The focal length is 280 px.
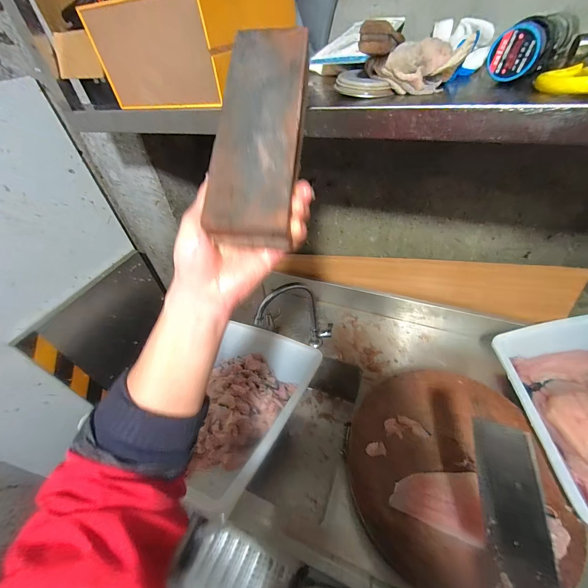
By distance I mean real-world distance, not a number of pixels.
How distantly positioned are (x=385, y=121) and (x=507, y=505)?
1.537ft

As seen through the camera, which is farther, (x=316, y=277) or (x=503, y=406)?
(x=316, y=277)

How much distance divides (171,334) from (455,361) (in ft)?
3.085

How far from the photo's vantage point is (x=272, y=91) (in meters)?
0.255

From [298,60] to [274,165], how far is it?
0.380 feet

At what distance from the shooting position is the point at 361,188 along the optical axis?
749mm

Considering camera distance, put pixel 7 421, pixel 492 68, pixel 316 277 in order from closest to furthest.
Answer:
pixel 492 68 → pixel 7 421 → pixel 316 277

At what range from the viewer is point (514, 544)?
0.320 metres

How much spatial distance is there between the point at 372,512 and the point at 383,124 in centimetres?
67.3

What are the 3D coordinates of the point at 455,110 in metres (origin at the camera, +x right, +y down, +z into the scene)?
(0.167, -0.190, 0.289)

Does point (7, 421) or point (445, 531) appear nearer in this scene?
point (445, 531)

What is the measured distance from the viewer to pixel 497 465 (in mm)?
342

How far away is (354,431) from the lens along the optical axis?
623 mm

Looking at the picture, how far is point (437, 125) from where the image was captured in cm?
30.6

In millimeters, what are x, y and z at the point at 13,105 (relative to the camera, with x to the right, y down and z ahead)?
(-605, -407, 606)

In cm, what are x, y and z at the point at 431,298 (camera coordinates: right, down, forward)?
(48.5, 1.7, 98.9)

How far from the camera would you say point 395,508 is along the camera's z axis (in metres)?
0.542

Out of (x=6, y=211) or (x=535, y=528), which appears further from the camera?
(x=6, y=211)

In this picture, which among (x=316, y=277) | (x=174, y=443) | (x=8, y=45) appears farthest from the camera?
(x=316, y=277)

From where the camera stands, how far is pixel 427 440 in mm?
610

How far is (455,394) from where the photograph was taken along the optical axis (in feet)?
2.275

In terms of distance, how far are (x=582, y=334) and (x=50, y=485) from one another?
1.121 metres

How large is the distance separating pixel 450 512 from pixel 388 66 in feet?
2.357
